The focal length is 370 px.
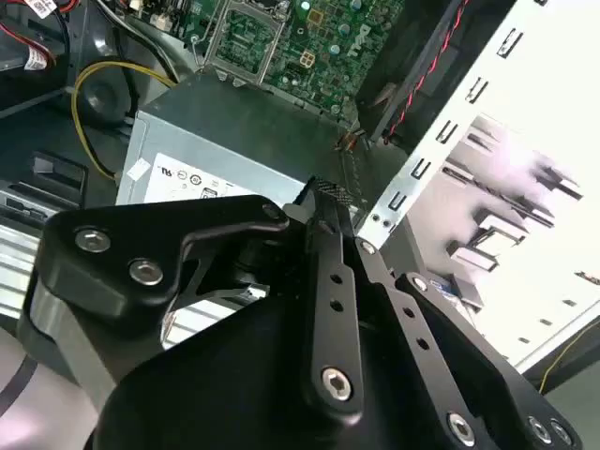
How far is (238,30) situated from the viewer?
0.30m

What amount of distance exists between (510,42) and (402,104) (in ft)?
0.17

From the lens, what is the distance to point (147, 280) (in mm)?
72

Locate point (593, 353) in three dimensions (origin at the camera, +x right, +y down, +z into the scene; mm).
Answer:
(1409, 629, 1753)

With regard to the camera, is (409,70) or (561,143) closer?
(409,70)

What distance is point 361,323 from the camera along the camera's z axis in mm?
100

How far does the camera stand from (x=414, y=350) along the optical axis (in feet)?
0.27

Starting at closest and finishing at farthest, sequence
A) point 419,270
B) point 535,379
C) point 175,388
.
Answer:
point 175,388
point 419,270
point 535,379

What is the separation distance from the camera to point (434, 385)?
74 mm

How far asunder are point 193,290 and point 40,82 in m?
0.29

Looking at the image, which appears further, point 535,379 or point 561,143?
point 535,379

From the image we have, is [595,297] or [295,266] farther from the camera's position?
[595,297]

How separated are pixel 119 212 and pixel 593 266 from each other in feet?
1.73

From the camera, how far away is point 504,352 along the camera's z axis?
520 mm

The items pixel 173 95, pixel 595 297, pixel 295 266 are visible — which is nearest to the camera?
pixel 295 266

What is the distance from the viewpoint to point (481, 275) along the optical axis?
437mm

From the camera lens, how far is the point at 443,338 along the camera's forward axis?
107 millimetres

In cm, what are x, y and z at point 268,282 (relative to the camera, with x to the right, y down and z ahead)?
(-0.9, 1.9, 11.5)

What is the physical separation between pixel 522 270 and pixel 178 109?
424 mm

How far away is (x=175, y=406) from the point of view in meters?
0.06

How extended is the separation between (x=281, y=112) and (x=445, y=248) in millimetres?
245

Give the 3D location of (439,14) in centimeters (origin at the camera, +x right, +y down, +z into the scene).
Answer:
(6.6, -9.8, 17.4)

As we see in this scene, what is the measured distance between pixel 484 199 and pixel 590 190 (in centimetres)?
11.2
